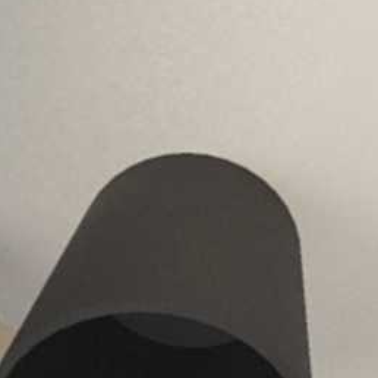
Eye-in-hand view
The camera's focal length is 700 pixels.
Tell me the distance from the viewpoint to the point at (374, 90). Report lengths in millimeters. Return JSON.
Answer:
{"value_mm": 244}
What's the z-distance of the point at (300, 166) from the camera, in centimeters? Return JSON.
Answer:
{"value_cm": 25.9}
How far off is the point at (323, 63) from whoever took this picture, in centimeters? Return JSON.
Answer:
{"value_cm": 24.3}
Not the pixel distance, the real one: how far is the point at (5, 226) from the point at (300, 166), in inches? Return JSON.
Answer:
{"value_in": 4.6}
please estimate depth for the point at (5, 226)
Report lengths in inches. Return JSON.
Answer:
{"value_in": 11.1}
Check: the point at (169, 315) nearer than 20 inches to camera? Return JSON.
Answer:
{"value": true}
